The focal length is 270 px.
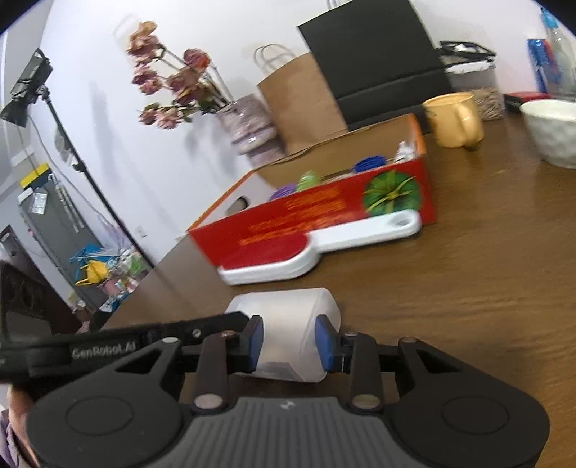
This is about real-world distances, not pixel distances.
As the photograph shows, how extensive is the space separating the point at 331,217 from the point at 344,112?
1.244 feet

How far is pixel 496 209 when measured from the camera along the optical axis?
200 millimetres

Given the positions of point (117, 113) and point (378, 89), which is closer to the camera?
point (378, 89)

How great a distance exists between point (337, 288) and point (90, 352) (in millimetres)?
195

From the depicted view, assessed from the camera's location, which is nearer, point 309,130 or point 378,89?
point 378,89

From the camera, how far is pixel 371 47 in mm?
386

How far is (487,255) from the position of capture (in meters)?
0.171

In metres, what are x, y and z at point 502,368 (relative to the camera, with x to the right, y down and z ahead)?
(0.120, 0.061, 0.106)

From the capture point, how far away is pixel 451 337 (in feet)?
0.464

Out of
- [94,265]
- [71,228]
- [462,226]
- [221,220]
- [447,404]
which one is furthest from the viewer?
[71,228]

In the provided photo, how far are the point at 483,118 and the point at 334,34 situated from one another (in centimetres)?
34.5

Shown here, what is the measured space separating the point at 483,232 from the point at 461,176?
12.3cm

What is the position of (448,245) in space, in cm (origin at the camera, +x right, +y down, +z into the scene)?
(13.8, -1.3, 20.3)

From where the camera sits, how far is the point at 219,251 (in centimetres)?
37.6

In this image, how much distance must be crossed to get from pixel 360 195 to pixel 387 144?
219mm

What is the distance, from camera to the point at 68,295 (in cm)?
319.5

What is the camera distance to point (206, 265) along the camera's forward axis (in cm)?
43.2

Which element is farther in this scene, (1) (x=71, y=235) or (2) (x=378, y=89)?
(1) (x=71, y=235)

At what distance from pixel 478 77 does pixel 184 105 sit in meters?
0.768

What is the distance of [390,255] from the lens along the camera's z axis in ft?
0.767

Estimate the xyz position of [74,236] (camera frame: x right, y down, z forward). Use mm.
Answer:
(-2265, -248, 2148)

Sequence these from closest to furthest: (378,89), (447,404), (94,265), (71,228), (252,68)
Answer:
(447,404)
(378,89)
(252,68)
(94,265)
(71,228)

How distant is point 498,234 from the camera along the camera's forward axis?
179 millimetres
